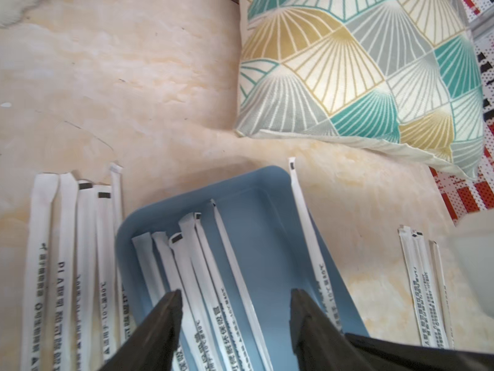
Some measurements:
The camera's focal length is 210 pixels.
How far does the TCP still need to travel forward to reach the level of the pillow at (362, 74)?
6.6 in along the approach axis.
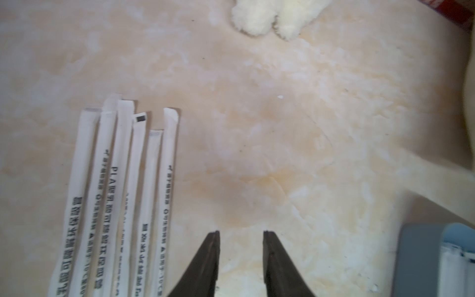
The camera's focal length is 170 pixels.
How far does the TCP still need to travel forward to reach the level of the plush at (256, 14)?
6.2 in along the approach axis.
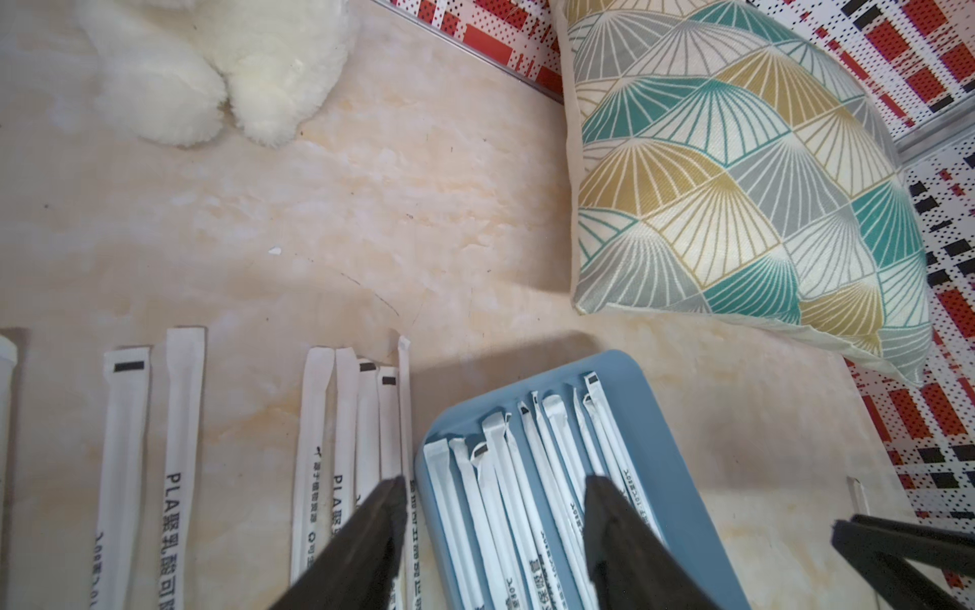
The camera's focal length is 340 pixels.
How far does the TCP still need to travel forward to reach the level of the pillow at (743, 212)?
7.1 in along the approach axis.
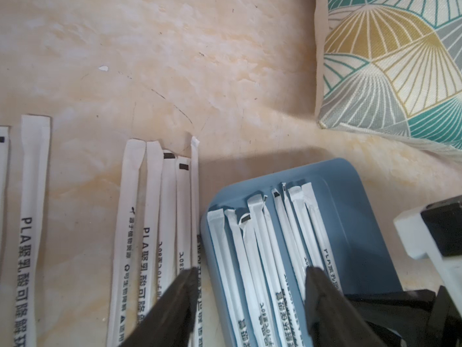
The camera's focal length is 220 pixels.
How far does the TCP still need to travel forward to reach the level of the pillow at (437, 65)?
6.5 in along the approach axis.
